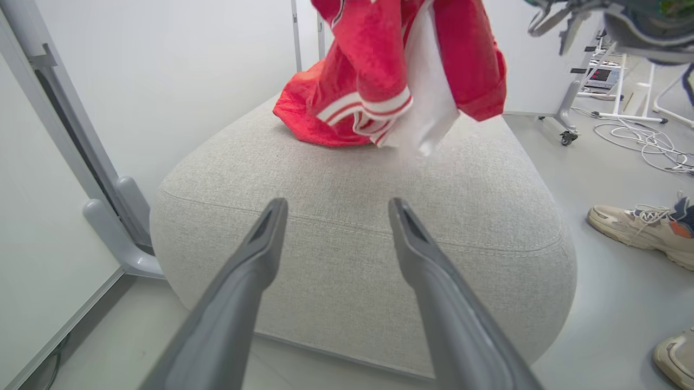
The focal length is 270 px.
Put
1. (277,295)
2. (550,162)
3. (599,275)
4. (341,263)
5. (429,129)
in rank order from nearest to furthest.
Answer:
(429,129) → (341,263) → (277,295) → (599,275) → (550,162)

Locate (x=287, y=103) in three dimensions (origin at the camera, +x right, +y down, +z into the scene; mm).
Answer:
(-87, -124, 396)

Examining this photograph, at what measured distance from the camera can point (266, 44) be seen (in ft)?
3.428

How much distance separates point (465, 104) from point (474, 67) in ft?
0.093

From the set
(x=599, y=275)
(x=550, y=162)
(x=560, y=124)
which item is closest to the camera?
(x=599, y=275)

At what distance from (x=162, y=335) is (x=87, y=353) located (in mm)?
142

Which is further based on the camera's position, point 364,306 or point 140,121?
point 140,121

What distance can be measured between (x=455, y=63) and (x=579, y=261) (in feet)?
2.368

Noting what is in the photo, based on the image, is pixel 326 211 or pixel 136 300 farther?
pixel 136 300

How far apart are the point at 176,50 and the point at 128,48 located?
130mm

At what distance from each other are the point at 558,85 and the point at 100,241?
1.708 meters

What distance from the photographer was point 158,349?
0.487m

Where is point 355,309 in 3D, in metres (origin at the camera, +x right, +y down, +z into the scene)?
(0.011, 0.139, 0.299)

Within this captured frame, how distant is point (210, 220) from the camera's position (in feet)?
1.034

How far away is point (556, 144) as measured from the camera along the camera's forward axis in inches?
45.84

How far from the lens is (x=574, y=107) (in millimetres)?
1548

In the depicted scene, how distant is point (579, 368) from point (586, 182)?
2.426 feet

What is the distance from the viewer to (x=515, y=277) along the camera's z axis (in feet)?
0.809

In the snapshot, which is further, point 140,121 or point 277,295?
point 140,121

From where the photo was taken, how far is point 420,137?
0.701ft

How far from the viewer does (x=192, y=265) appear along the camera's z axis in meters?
0.342

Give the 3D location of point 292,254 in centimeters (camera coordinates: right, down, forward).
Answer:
(-5.8, 7.5, 29.2)

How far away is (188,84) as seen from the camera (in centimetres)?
68.4
